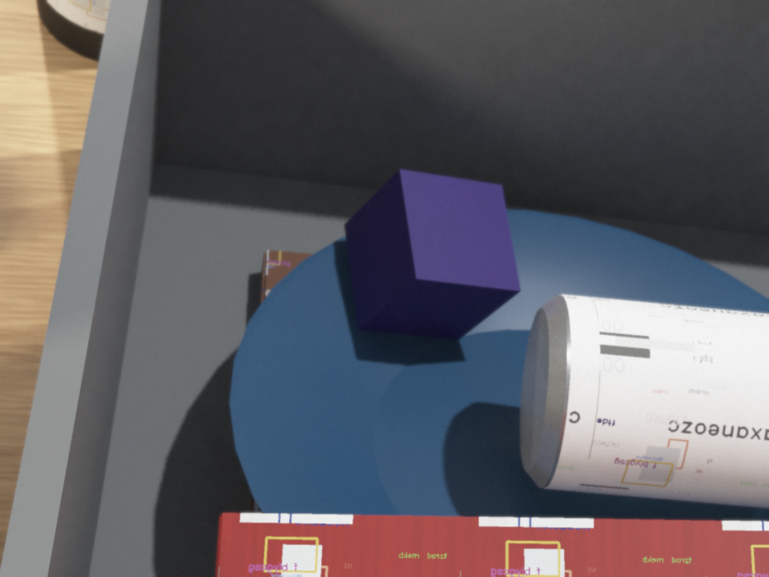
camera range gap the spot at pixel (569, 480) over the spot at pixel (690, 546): 69 millimeters
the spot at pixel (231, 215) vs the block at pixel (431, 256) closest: the block at pixel (431, 256)
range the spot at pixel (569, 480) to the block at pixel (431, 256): 79 millimeters
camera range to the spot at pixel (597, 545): 374 millimeters
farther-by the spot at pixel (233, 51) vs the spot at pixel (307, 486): 78 millimeters
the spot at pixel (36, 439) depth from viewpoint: 364 millimeters
